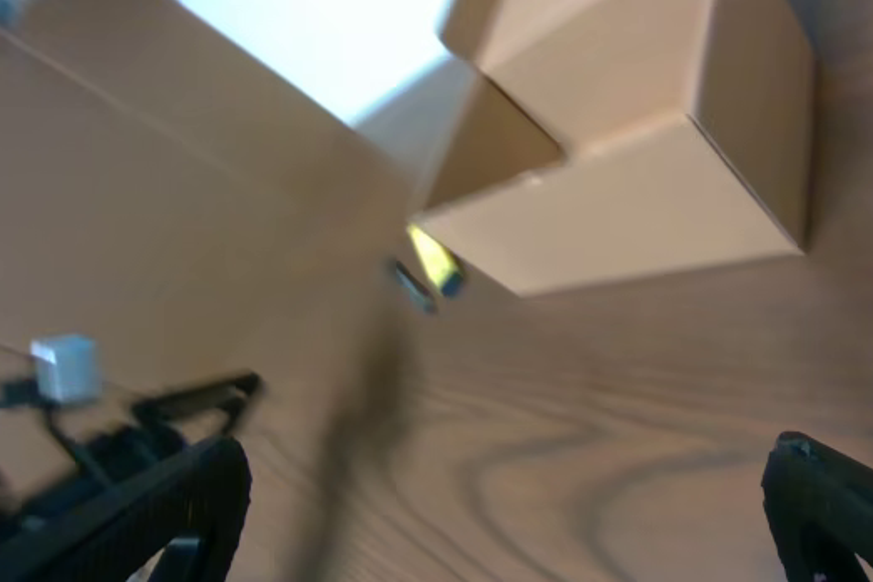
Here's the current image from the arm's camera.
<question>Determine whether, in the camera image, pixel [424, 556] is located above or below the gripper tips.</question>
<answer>below</answer>
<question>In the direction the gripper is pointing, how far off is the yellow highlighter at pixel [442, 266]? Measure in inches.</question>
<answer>13.9 in</answer>
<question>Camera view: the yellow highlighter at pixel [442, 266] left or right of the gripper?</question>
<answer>left</answer>
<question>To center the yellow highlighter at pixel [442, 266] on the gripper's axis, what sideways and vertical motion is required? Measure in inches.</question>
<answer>left by 2.0 in, down by 4.4 in</answer>
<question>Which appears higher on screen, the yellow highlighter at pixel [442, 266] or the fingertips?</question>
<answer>the yellow highlighter at pixel [442, 266]</answer>
